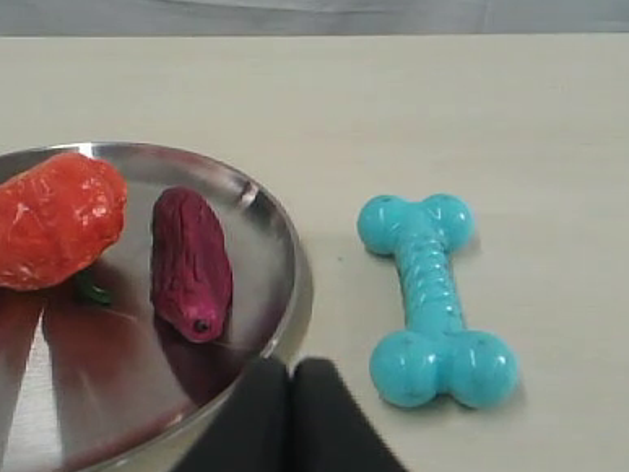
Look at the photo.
Taking depth into account, the spot at pixel x=147, y=64 and the spot at pixel x=161, y=324 are 12.4 inches apart.
Comparing how far the spot at pixel x=225, y=134 and the spot at pixel x=181, y=370 are from the camera, the farther is the spot at pixel x=225, y=134.
Between the spot at pixel x=161, y=324 and the spot at pixel x=147, y=64, the one lying at greater depth is the spot at pixel x=147, y=64.
The distance of the spot at pixel x=23, y=456 from the spot at pixel x=225, y=134 is about 10.8 inches.
The spot at pixel x=23, y=456 appears at a camera distance of 12.4 inches.
In camera coordinates, the spot at pixel x=142, y=223 has a depth of 17.2 inches.
The spot at pixel x=86, y=126 has a depth from the camera of 21.5 inches.
